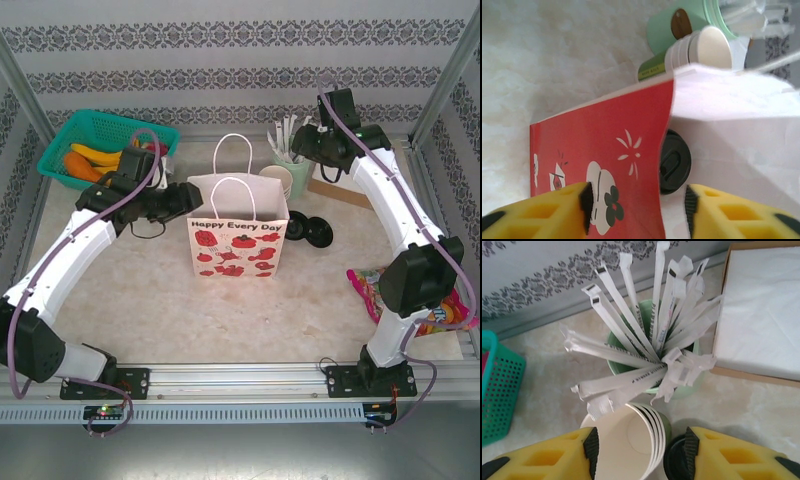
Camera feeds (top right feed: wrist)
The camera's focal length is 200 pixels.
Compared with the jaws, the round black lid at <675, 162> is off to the right.
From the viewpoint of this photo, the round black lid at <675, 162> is 0.27 meters away.
